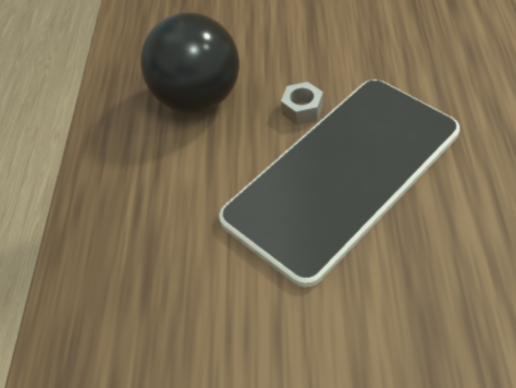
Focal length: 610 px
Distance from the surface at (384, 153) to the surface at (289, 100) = 76 millimetres
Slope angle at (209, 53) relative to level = 49°
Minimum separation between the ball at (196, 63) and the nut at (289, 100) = 33 millimetres
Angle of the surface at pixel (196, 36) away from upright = 65°
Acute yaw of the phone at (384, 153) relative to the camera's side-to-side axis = 46°
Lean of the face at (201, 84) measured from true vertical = 13°
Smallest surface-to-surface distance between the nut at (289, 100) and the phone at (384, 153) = 5 millimetres
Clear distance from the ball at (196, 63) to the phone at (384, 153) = 57 millimetres
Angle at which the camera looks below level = 53°
